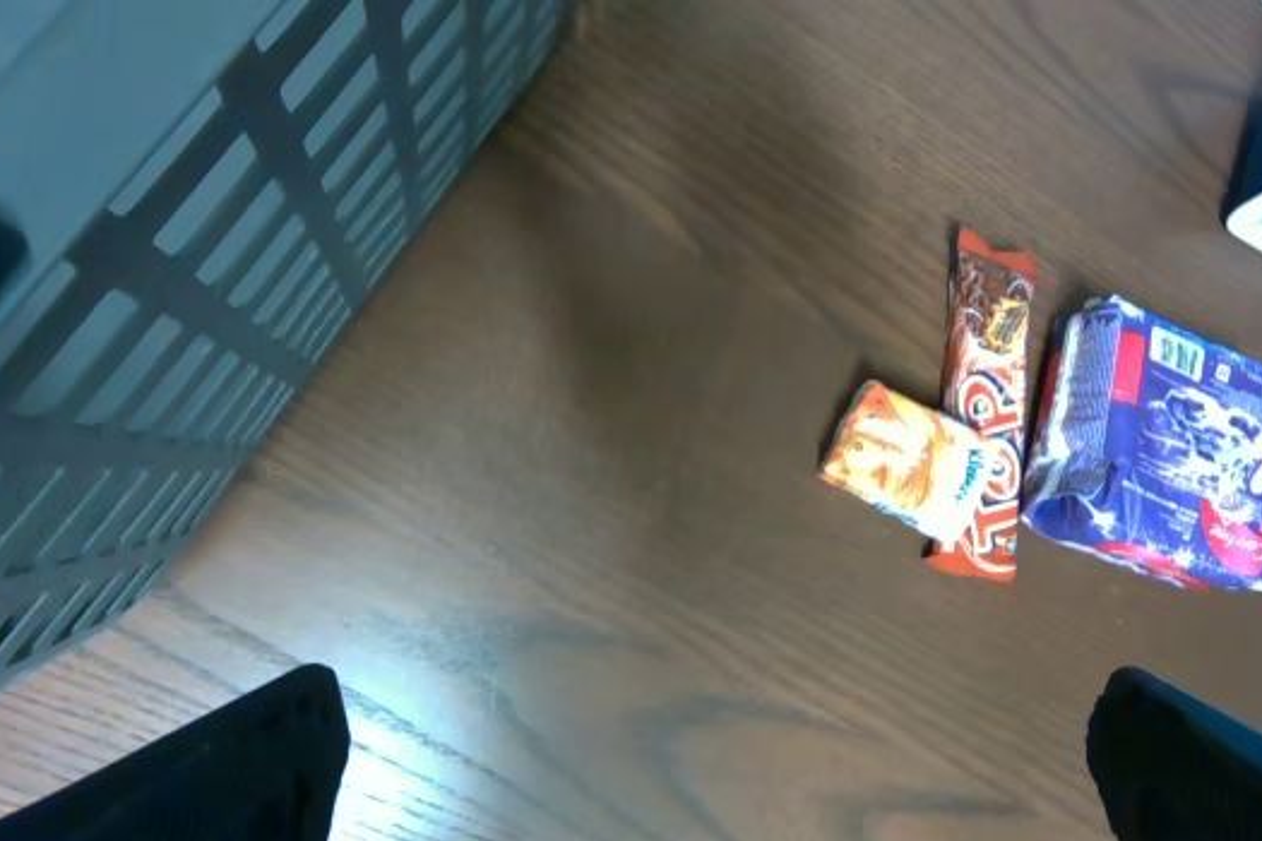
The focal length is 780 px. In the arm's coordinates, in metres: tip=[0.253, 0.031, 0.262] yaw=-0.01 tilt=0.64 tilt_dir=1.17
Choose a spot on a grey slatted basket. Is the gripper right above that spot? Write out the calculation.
Grey slatted basket: pixel (128, 371)
Going straight down, the gripper lands at: (546, 582)
Error right in the picture: about -0.107 m
Error up in the picture: about 0.056 m
Picture right, in the arm's axes = (cos(yaw), sin(yaw)) = (cos(-0.01), sin(-0.01)) = (1.000, -0.010)
Picture up, in the arm's axes = (-sin(yaw), cos(yaw)) = (0.010, 1.000)
Move = error right * picture right + error up * picture up = -0.107 * (1.000, -0.010) + 0.056 * (0.010, 1.000) = (-0.106, 0.057) m
Goal = tip + move = (0.253, 0.031) + (-0.106, 0.057) = (0.147, 0.088) m
Length of the move = sqrt((-0.106)^2 + 0.057^2) = 0.120 m
Lined up (within 0.02 m)? 0.120 >= 0.02, so no
